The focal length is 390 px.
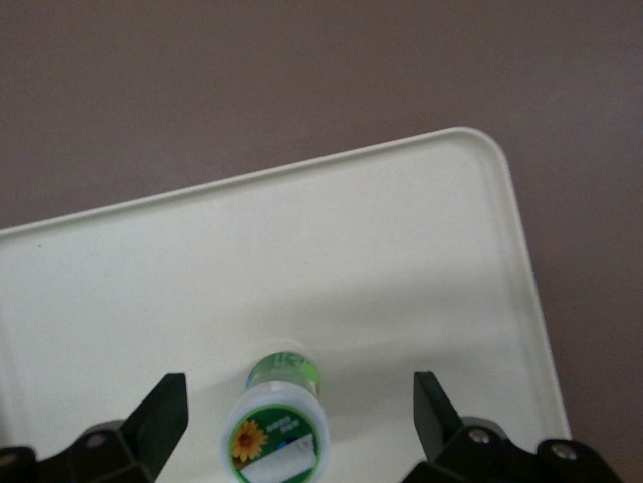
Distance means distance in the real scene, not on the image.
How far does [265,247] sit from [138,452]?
0.589 ft

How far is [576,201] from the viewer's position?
11.33 inches

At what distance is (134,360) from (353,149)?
21.6cm

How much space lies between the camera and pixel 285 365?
24.7cm

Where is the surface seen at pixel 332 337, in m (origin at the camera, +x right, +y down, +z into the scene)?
(0.004, 0.068, 0.276)

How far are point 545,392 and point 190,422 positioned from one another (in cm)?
25.7

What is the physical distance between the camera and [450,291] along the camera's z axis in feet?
0.919

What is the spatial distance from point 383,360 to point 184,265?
6.18 inches

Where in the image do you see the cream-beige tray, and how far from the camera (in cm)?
(402,262), 27.9 cm

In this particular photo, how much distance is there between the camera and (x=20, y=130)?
0.272 meters

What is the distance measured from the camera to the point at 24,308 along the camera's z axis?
26.9 cm

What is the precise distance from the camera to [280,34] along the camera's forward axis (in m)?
0.280

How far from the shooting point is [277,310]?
27.5cm

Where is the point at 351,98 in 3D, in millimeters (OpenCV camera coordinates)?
(18, -105, 281)

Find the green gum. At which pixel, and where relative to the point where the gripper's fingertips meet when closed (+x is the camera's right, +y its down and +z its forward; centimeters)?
(277,427), offset (-1.4, 3.7, 3.4)

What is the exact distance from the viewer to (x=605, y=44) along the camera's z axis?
0.291 metres
